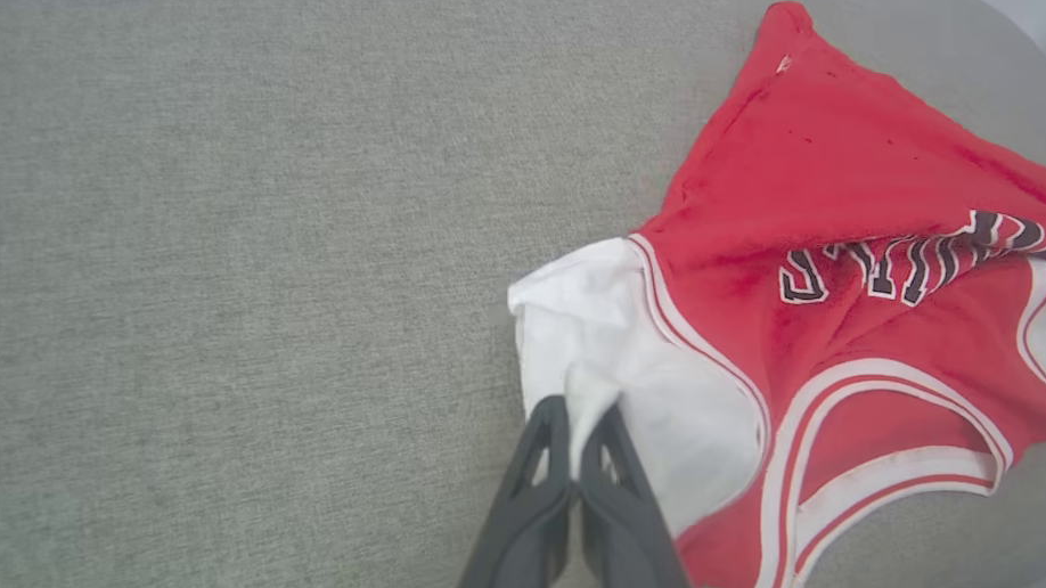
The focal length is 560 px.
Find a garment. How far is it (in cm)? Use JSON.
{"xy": [839, 329], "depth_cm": 26.7}
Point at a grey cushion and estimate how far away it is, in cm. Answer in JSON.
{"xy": [226, 181], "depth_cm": 21.9}
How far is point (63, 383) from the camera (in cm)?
17.5
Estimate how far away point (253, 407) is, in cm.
18.9
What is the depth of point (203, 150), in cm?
22.2
